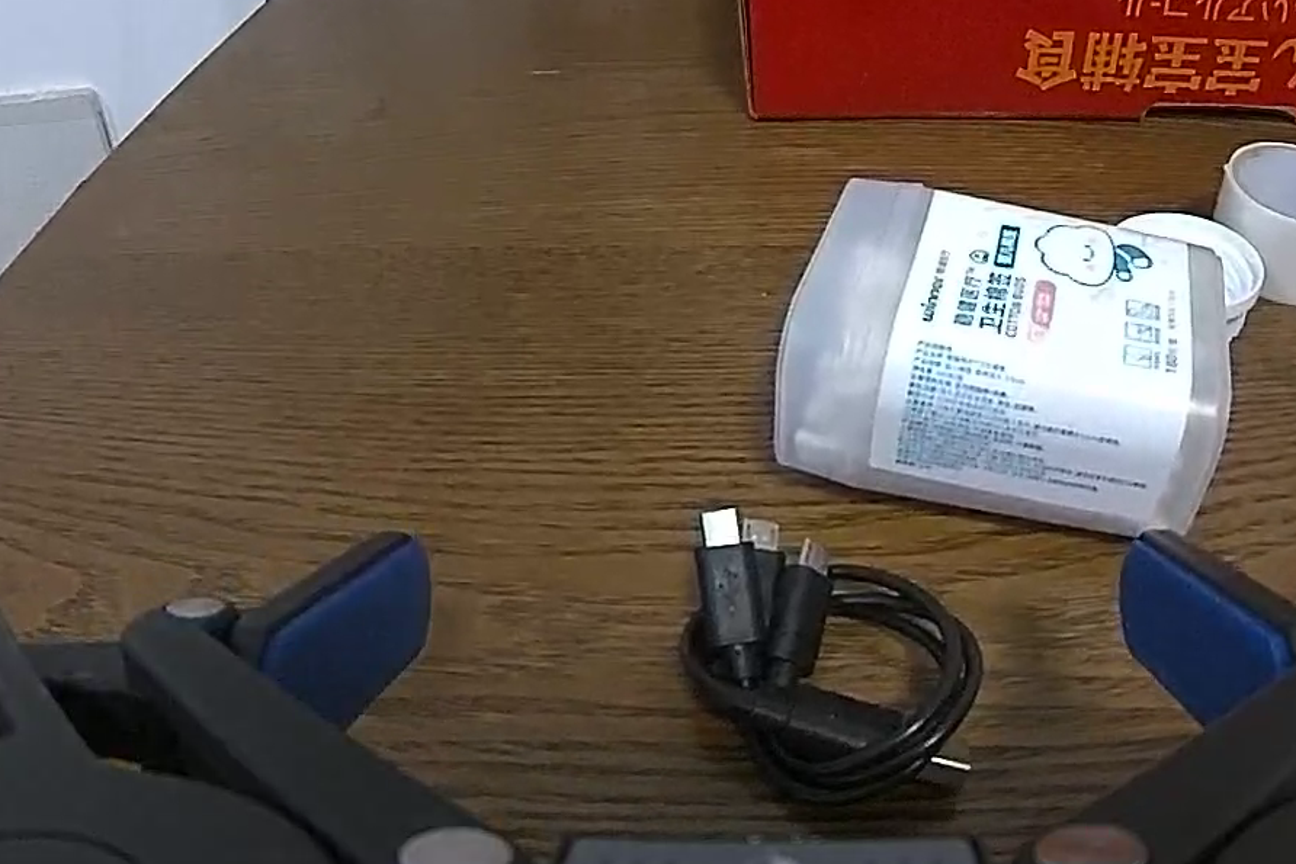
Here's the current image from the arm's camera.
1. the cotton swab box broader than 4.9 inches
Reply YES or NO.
NO.
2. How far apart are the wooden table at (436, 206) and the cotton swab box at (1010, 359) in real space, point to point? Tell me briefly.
Best guess: 7.8 inches.
